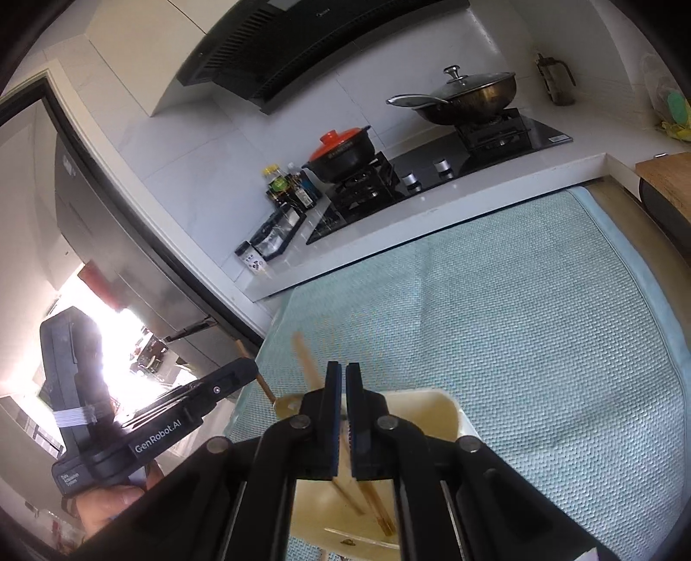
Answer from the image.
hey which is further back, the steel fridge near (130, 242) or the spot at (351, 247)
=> The steel fridge near (130, 242).
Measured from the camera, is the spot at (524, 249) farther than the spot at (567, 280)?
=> Yes.
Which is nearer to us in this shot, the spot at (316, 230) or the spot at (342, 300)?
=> The spot at (342, 300).
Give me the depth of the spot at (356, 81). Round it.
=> 29 inches.
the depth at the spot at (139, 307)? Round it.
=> 44 inches.
